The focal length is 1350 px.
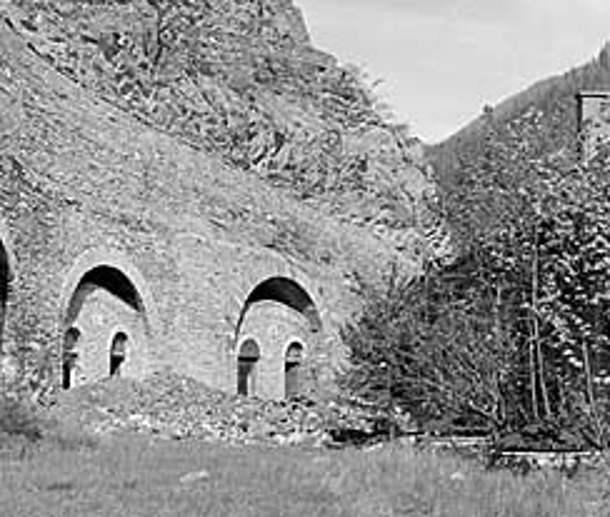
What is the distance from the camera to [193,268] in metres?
32.8

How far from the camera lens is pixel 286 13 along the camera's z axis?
4671 cm

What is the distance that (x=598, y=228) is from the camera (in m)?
15.8

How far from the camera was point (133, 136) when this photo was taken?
32.3 meters

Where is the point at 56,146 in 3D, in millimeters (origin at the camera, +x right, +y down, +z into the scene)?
(-5410, -2444, 29162)

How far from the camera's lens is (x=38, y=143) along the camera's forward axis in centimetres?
2853

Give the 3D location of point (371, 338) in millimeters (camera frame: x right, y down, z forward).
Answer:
(1282, 1558, 26227)

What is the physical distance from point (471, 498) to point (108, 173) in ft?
67.7

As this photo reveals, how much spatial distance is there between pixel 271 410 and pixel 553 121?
10057 millimetres

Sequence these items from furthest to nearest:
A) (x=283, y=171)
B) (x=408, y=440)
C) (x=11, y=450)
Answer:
(x=283, y=171) > (x=408, y=440) > (x=11, y=450)

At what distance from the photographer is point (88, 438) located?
2003cm

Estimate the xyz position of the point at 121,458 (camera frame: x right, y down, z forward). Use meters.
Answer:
(-2.27, 2.47, 16.52)

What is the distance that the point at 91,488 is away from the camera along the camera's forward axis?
12297 millimetres

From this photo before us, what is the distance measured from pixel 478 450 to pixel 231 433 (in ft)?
34.4

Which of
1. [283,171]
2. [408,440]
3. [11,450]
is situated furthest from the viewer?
[283,171]

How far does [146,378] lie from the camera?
29065mm

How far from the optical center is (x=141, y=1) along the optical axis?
122 ft

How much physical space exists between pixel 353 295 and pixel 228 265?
14.3ft

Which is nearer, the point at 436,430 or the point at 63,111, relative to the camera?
the point at 436,430

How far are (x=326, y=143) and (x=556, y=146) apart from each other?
20.1 meters

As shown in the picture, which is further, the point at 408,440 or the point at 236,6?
the point at 236,6

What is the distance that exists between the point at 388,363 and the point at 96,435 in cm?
578
